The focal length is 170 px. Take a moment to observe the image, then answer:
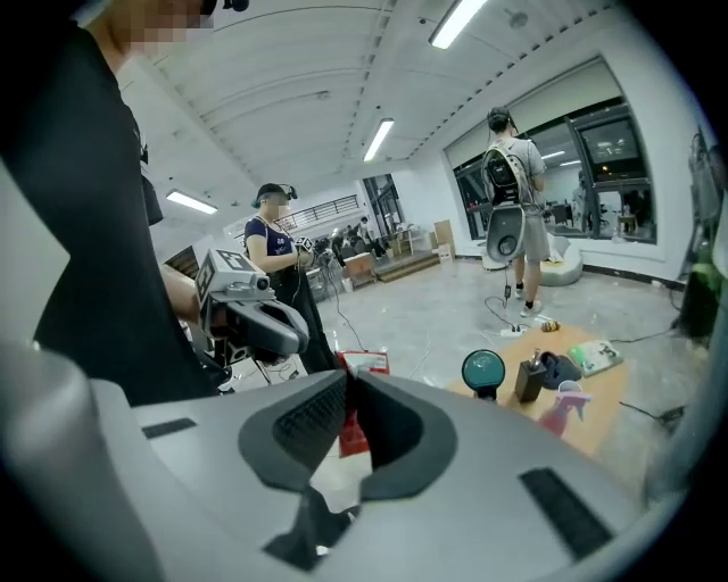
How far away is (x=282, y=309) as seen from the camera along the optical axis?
0.712 feet

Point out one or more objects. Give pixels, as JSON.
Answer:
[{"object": "tea bag", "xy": [364, 363]}]

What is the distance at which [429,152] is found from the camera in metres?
3.03

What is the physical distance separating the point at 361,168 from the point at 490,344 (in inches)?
160.87

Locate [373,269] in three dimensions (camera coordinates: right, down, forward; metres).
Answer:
(0.324, -0.476, 3.947)

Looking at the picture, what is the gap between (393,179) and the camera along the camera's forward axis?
4.26m

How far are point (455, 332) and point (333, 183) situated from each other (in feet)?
12.13

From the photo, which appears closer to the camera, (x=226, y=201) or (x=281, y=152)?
(x=281, y=152)

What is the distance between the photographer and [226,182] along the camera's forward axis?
6.781ft

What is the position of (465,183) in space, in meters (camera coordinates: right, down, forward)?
(2.247, -2.268, 2.958)

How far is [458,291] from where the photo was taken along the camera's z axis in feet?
7.43

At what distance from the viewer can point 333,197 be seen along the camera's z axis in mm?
4058

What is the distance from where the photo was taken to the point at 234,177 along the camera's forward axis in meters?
2.06

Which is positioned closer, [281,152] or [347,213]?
[281,152]

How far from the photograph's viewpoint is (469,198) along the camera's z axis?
3073mm

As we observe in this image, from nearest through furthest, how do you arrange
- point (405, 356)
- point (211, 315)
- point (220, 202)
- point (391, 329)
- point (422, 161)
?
point (211, 315), point (405, 356), point (391, 329), point (220, 202), point (422, 161)

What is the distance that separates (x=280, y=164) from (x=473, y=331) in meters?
3.61

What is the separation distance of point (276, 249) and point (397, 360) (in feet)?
4.26
